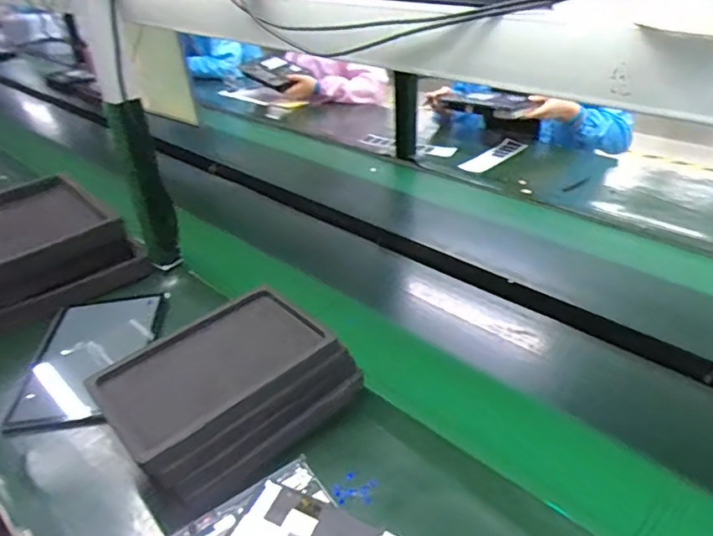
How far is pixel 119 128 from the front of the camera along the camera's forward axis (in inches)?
37.86

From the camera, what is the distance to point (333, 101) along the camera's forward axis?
194.6 centimetres

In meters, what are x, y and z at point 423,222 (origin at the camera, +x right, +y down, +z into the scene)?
(0.160, -0.109, 1.292)

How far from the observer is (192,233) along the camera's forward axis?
3.214ft

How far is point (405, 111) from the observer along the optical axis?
1272mm

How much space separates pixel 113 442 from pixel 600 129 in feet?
4.617

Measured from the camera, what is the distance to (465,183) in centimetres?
127.2

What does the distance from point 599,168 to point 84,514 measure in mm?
1608

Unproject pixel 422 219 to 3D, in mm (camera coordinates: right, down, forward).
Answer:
(156, -117, 1282)

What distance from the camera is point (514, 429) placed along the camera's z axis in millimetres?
794

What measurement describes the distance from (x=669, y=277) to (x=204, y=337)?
984 mm

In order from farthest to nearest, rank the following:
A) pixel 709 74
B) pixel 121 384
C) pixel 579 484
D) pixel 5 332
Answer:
pixel 5 332 → pixel 579 484 → pixel 121 384 → pixel 709 74

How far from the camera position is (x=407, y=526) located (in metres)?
0.558

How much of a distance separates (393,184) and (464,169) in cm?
18.3

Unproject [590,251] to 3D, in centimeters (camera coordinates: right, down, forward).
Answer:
(52.7, -3.7, 121.4)

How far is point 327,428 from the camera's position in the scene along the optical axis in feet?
2.115

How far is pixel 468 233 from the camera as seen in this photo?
1.271m

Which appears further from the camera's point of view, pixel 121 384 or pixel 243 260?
pixel 243 260

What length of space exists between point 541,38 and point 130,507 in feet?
2.021

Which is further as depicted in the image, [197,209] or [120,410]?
[197,209]

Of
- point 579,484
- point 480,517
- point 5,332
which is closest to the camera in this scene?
point 480,517

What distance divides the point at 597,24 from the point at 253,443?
1.647 feet
